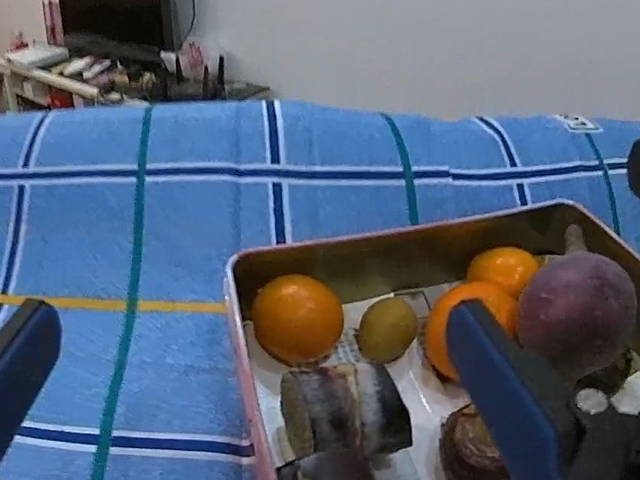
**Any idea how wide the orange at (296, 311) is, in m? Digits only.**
0.040

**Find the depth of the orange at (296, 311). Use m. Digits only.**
0.186

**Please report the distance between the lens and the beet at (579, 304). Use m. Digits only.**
0.128

